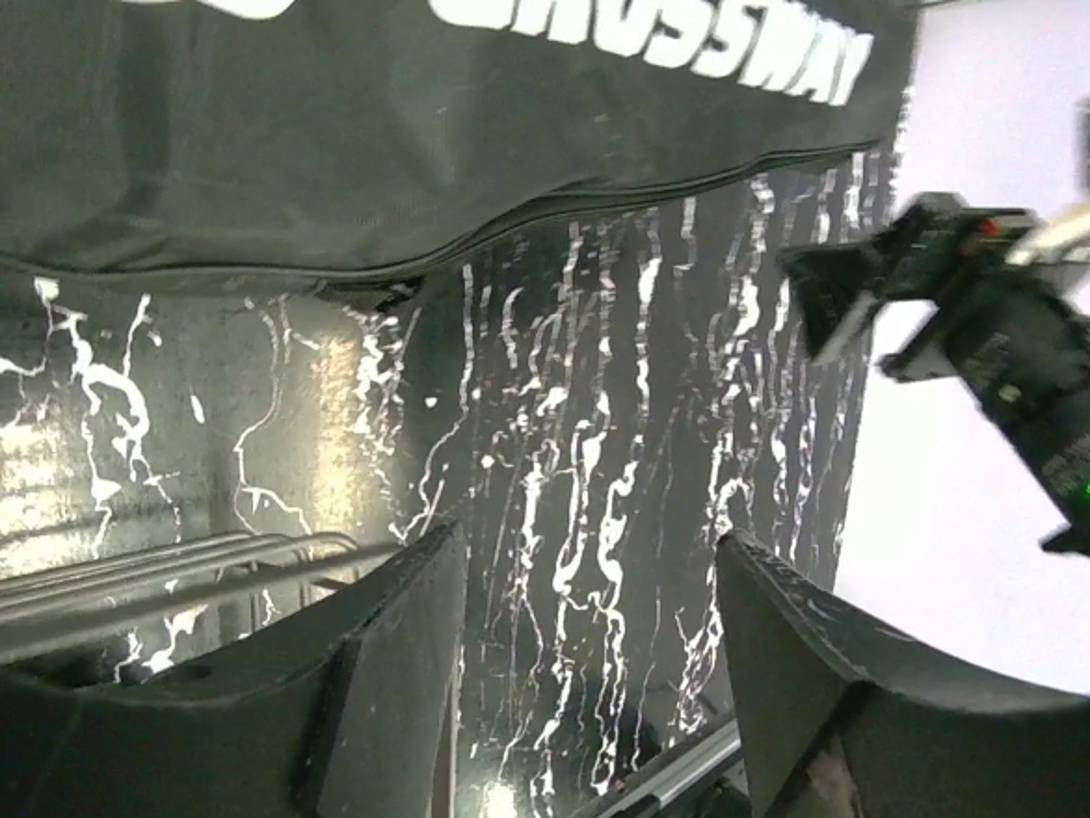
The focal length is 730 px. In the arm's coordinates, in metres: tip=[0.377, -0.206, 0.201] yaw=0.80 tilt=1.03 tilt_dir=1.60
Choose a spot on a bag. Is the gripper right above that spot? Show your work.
Bag: at (354, 142)
Spot straight below the gripper: (214, 430)
Offset right in the image ≈ 0.047 m
Offset up in the image ≈ 0.104 m
Image right, in the arm's axes = (cos(yaw), sin(yaw)) = (cos(0.80), sin(0.80)) = (0.697, 0.717)
Image up, in the arm's axes = (-sin(yaw), cos(yaw)) = (-0.717, 0.697)
Move = offset right · image right + offset up · image up = 0.047 · (0.697, 0.717) + 0.104 · (-0.717, 0.697) = (-0.042, 0.106) m
Goal = tip + move = (0.377, -0.206) + (-0.042, 0.106) = (0.335, -0.100) m
Length of the move = √((-0.042)² + 0.106²) = 0.114 m
Lined up (within 0.02 m)? 0.114 ≥ 0.02, so no
